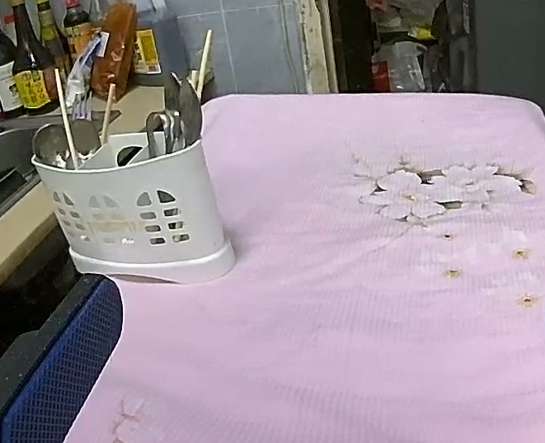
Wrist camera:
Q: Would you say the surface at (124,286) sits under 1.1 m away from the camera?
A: yes
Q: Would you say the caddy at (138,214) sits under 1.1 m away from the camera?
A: yes
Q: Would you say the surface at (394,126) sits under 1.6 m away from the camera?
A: yes
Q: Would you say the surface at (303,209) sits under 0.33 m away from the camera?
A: no
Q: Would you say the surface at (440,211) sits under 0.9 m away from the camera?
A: yes
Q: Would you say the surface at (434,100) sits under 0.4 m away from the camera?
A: no
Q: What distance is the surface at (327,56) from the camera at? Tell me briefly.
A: 1.00 m, roughly.
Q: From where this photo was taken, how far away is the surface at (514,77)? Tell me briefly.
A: 1.22 m from the camera.
